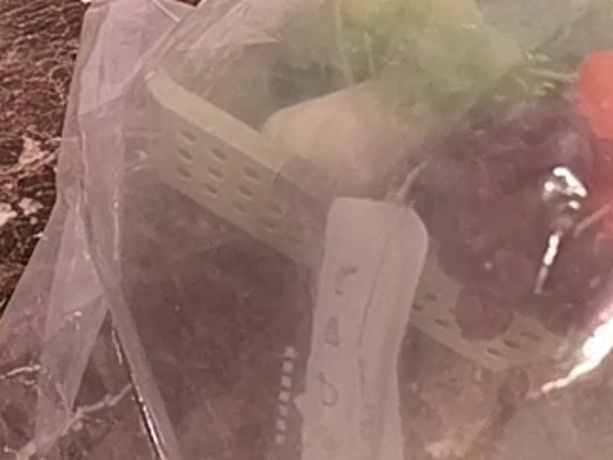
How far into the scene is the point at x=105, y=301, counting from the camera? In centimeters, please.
26.8 centimeters.
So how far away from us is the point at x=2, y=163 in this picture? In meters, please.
0.284 meters.
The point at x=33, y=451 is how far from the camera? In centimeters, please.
23.5 centimeters.
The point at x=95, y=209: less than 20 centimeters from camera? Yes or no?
No.
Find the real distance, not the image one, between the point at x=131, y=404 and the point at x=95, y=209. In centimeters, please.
8.8 centimeters.
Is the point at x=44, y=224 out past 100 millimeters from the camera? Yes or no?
Yes.
